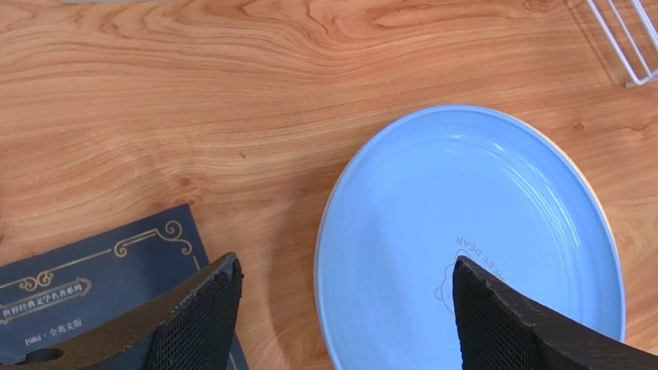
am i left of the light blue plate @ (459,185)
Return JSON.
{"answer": true}

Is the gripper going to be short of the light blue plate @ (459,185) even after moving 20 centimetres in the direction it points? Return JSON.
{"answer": false}

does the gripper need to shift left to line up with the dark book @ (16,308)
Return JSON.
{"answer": true}

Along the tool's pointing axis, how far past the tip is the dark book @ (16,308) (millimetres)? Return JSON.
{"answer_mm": 16}

